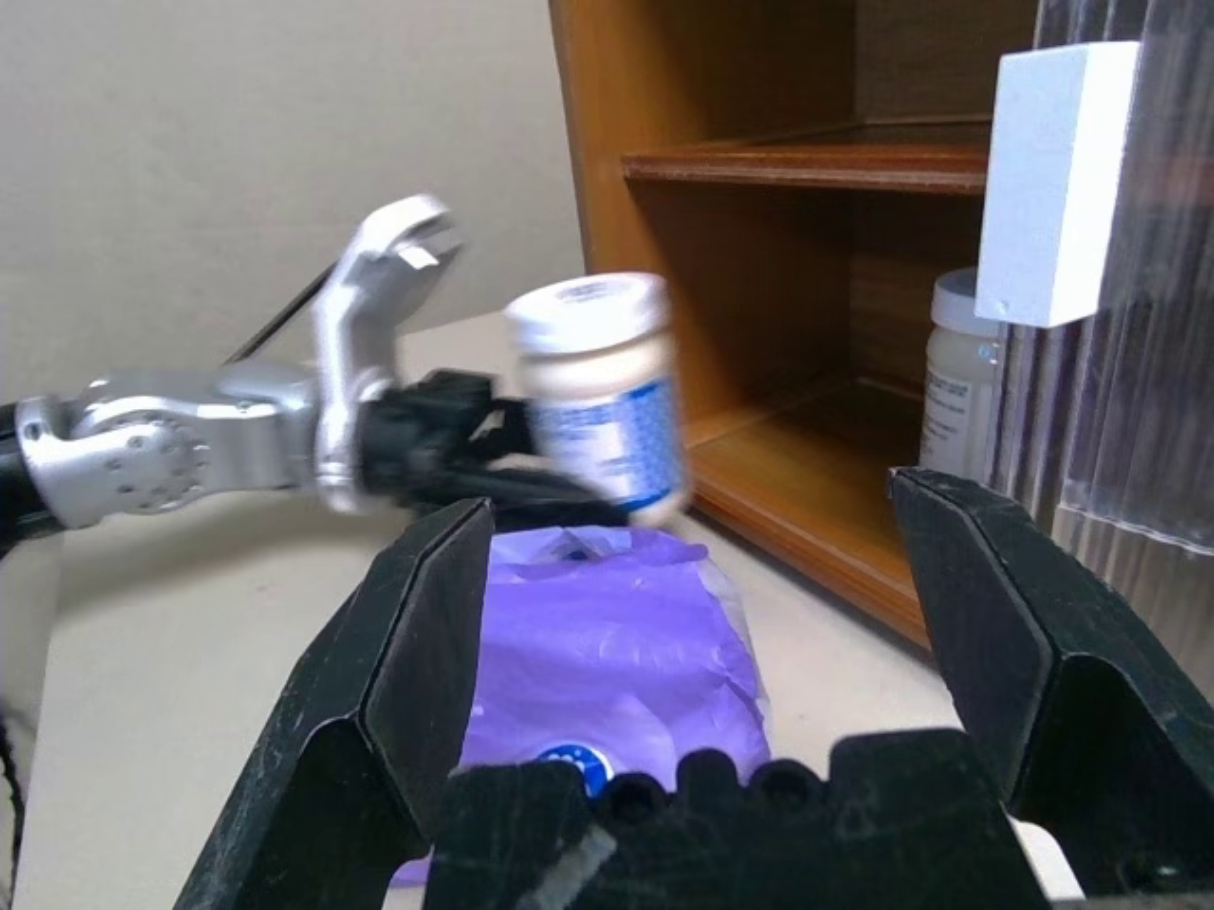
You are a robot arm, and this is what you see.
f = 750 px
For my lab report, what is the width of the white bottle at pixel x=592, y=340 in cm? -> 5.4
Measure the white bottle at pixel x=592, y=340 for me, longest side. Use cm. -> 8.4
